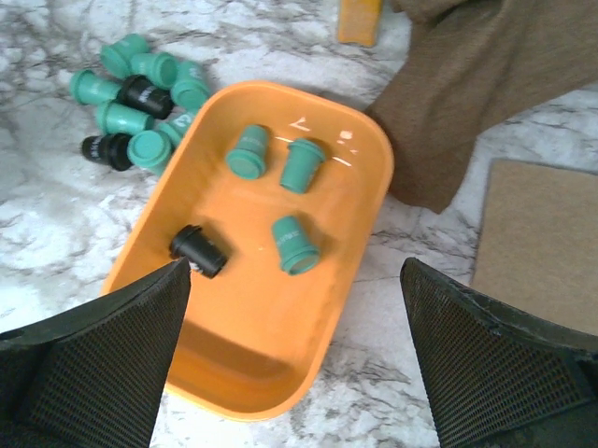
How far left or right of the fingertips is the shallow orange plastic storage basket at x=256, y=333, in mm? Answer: left: 32 mm
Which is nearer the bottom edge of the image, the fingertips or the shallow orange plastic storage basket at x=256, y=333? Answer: the shallow orange plastic storage basket at x=256, y=333
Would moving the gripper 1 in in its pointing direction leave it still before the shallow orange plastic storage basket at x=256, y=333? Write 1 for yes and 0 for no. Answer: 1
